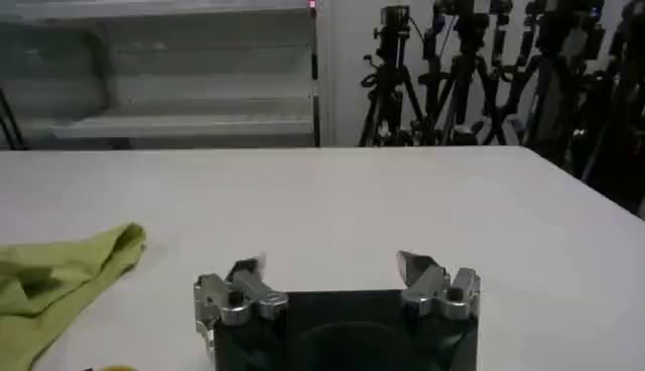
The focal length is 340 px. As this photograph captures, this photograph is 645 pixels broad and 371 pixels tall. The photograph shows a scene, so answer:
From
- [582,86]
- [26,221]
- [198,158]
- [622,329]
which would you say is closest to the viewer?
[622,329]

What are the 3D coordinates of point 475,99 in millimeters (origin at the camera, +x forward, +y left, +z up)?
(1234, -552, 344)

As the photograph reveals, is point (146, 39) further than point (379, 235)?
Yes

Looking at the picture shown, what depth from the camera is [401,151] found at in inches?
24.18

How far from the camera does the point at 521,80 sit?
47.65 inches

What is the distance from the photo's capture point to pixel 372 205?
1.413 ft

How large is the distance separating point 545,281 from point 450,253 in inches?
3.26

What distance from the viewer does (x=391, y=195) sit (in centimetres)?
45.6

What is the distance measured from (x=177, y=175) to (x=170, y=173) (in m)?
0.020

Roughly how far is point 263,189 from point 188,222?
0.386 feet

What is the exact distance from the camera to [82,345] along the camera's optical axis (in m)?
0.245

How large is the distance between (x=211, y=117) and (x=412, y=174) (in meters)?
0.867

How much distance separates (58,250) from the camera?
0.338 meters

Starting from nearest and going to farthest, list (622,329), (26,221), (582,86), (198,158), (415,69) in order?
(622,329) → (26,221) → (198,158) → (582,86) → (415,69)

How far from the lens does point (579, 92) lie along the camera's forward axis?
1.078 m

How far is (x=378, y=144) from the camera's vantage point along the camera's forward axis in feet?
3.778

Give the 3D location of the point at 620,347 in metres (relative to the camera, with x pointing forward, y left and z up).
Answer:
(0.233, -0.206, -0.109)

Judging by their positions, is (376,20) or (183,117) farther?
(376,20)

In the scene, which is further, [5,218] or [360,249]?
[5,218]

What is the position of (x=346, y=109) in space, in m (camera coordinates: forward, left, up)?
(1.476, -0.087, 0.364)

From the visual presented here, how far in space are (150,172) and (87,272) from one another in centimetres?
27.3

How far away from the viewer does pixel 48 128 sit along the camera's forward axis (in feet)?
3.696

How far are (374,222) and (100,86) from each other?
57.64 inches
